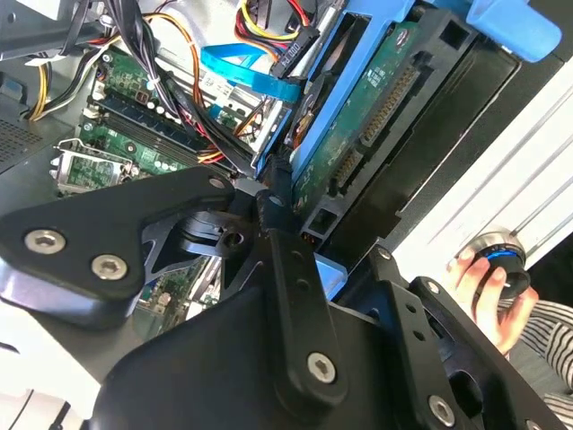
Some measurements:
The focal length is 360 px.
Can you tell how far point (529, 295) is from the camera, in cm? 41 cm
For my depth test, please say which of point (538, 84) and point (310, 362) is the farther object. Point (538, 84)
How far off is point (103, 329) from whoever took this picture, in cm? 6 cm
